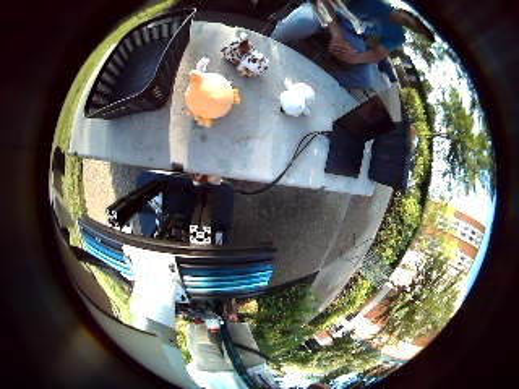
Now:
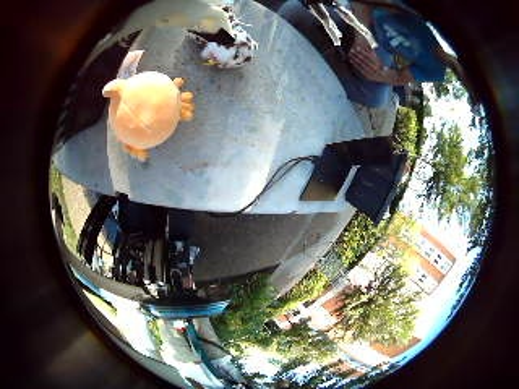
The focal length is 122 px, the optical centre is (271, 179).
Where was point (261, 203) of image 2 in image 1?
[292, 174]
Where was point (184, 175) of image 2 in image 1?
[232, 146]
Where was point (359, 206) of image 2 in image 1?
[382, 181]
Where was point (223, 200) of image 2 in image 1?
[261, 168]
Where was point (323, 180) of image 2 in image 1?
[341, 154]
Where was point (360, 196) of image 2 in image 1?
[381, 171]
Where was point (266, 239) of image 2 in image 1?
[302, 242]
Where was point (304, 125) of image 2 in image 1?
[311, 108]
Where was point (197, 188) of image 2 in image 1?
[242, 157]
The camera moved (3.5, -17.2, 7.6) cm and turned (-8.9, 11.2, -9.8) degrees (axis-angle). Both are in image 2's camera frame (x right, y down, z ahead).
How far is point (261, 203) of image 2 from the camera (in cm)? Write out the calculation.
Match in image 1: (292, 174)
Lens distortion: small
With the camera's turn undone = (292, 174) rotated by (8.9, -11.2, 9.8) degrees = (270, 157)
Disparity in y = 157 - 203 = -46 px
Pixels from centre = 157 - 179 = -22 px
Depth = (focal length * move down - pixels from centre * move ahead) / disparity = (122 * (-17.2) - (-22) * 7.6) / (-46) = (-2098.4 - (-167.2)) / (-46) = -1931.2 / (-46) = 42.0 cm
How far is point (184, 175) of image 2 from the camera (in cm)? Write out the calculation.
Match in image 1: (232, 146)
Lens distortion: too large to triangulate
Depth by eye ≈ 24.2 cm
